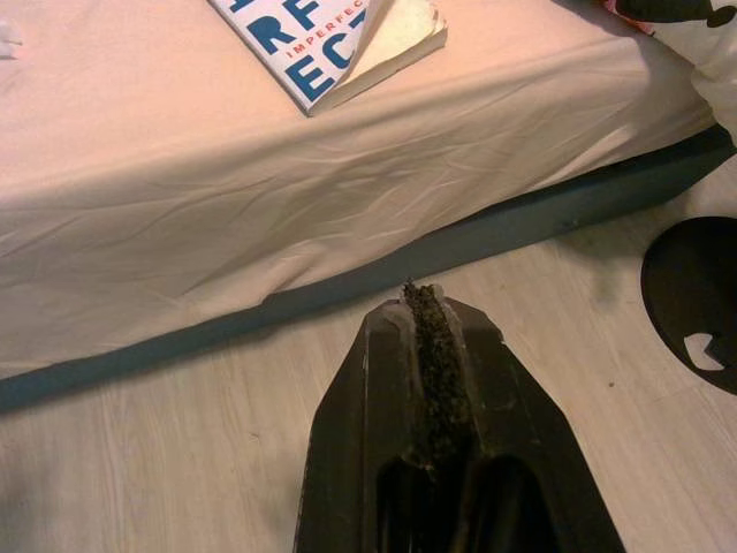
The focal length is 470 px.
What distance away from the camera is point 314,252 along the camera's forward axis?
0.463 m

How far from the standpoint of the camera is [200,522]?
2.045ft

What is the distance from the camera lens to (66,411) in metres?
0.666

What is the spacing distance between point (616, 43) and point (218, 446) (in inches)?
26.83

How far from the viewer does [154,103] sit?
0.342 metres

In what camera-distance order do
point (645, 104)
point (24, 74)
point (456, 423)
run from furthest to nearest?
point (645, 104) → point (24, 74) → point (456, 423)

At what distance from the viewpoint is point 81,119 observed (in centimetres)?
33.2

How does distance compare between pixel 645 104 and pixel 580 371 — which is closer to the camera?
pixel 645 104

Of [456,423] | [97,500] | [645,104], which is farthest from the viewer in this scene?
[97,500]

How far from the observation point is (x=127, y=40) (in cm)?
36.2

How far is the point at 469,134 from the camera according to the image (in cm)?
40.5

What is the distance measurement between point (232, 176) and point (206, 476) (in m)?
0.486

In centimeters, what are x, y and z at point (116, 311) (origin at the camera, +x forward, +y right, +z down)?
(42.0, -23.0, 3.6)

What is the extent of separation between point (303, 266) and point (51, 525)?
0.530m

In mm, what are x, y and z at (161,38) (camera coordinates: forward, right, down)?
(365, -164, -186)

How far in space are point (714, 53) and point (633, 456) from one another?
1.865ft

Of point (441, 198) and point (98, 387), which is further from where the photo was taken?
point (98, 387)

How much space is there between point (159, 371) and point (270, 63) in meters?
0.520

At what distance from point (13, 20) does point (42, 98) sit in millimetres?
82

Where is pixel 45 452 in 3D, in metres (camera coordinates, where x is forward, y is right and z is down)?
(0.650, -0.456, 0.255)

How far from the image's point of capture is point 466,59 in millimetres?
381

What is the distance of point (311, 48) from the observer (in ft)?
1.150

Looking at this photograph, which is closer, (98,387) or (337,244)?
(337,244)
